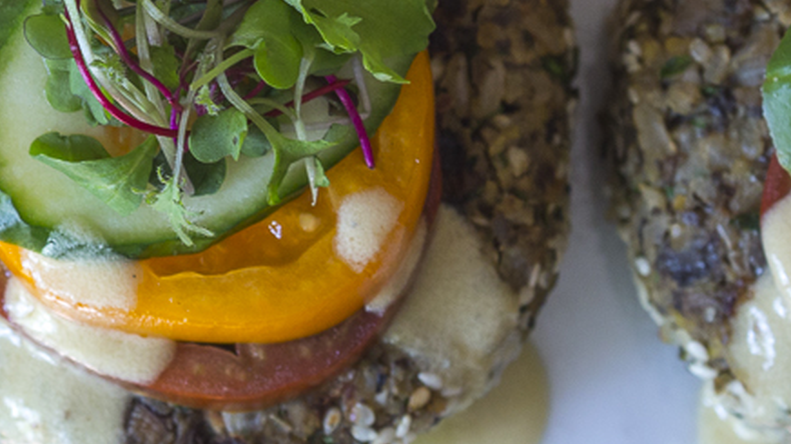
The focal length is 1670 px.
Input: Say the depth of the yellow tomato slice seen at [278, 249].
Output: 198 mm
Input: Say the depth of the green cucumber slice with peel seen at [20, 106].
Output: 189 mm
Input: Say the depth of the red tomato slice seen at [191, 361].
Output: 209 mm
